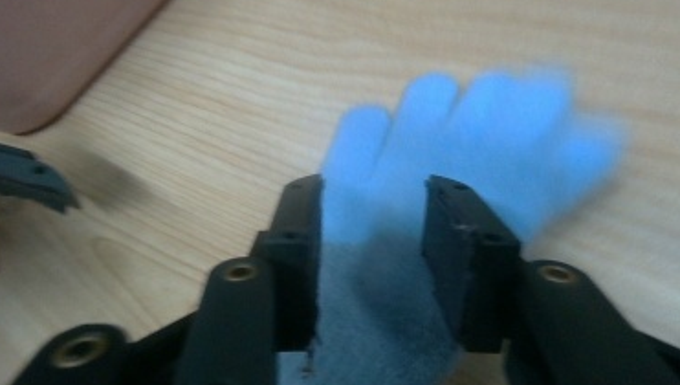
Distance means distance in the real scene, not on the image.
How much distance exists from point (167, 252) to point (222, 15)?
131 mm

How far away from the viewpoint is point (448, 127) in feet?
0.397

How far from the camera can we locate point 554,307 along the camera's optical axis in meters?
0.062

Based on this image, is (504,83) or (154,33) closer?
(504,83)

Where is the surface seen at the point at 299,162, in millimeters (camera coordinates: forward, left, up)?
(155, 16, 12)

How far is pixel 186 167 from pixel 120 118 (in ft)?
0.184

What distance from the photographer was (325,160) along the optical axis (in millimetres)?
140

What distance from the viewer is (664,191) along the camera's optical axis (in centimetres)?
11.7

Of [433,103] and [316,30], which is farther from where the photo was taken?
[316,30]

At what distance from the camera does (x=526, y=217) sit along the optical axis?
9.9 centimetres

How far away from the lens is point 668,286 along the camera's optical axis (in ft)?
0.348

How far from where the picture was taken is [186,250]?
14.9 centimetres

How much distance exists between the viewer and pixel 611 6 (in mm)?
152

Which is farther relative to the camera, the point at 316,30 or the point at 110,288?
the point at 316,30

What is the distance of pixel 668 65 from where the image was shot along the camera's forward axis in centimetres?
13.5

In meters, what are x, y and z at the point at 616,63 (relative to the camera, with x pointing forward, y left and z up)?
(0.140, -0.097, 0.045)

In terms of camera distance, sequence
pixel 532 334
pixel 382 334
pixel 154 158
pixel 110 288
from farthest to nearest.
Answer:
pixel 154 158 > pixel 110 288 > pixel 382 334 > pixel 532 334

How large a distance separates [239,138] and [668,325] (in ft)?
0.504

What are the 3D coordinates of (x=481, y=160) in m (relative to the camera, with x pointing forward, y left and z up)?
(0.108, -0.038, 0.009)

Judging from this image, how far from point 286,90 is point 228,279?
0.393 feet

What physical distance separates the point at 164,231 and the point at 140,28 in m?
0.136

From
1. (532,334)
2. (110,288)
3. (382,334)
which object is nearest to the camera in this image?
(532,334)
